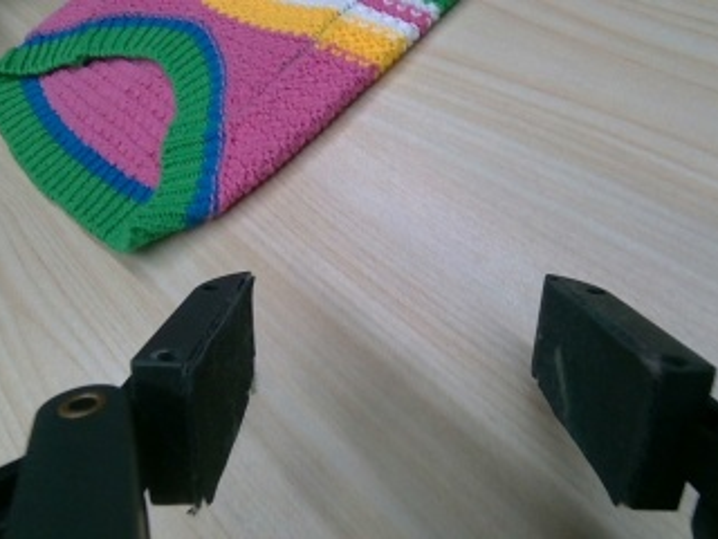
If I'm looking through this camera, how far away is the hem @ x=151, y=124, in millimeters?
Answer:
178 mm.
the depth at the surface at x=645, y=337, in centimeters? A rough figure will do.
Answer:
Somewhere near 7 cm.
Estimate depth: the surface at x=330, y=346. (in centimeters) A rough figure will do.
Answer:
Roughly 13 cm.
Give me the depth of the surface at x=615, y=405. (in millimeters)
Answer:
71 mm or so.
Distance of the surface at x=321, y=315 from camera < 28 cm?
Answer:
Yep
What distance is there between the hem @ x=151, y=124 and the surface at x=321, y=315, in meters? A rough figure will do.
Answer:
Roughly 0.10 m.
